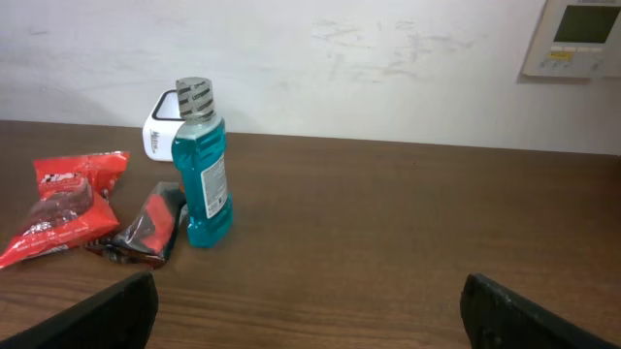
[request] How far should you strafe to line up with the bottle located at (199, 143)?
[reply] left 3.9 inches
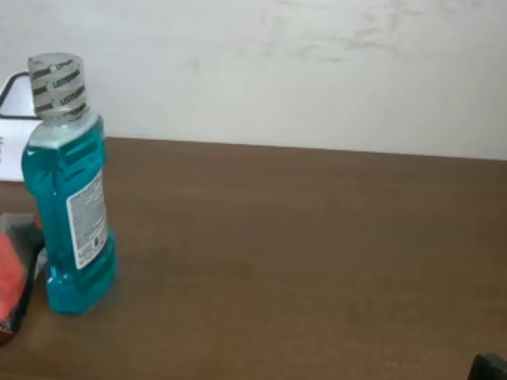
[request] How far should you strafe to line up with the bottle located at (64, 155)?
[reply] left 3.9 inches
